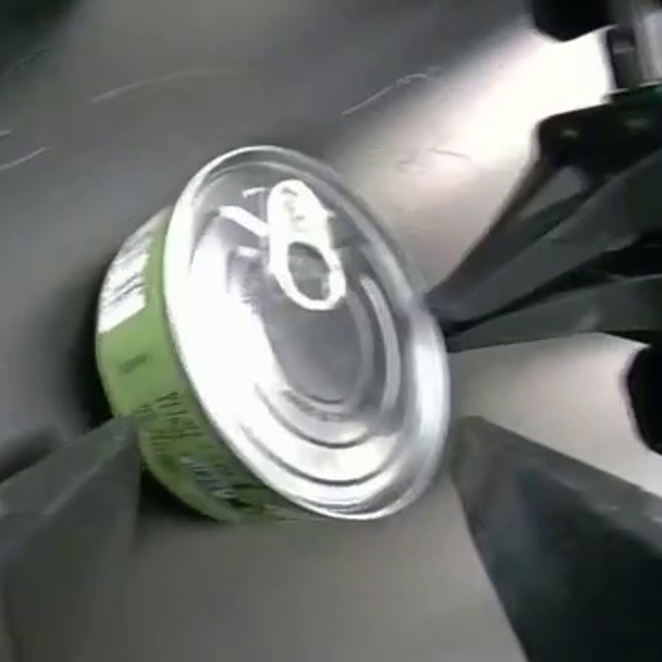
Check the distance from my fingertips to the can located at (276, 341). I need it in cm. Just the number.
2.7
